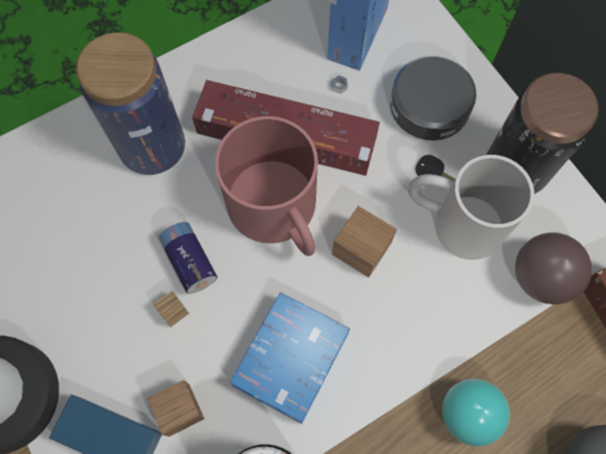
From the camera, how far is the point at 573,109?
0.57m

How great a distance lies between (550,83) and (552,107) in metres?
0.02

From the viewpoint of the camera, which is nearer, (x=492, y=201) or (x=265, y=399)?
(x=265, y=399)

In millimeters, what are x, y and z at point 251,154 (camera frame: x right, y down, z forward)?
(-51, -71, 670)

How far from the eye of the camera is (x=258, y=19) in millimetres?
759

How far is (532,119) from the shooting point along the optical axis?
1.871ft

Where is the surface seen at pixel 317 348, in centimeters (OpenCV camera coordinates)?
(1.3, 10.8, 60.6)

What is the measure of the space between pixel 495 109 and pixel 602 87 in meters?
0.40

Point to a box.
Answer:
[290, 357]

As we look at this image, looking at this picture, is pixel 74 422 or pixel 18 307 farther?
pixel 18 307

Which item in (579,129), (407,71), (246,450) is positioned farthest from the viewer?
(407,71)

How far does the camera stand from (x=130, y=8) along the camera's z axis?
6.199ft

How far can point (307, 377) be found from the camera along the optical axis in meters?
0.60

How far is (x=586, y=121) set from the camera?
1.865ft

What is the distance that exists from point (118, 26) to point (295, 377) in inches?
60.15

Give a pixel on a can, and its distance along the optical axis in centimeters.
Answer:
(433, 97), 68.5 centimeters

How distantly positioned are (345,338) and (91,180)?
30.5cm

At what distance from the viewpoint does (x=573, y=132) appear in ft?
1.85

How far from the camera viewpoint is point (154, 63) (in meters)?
0.57
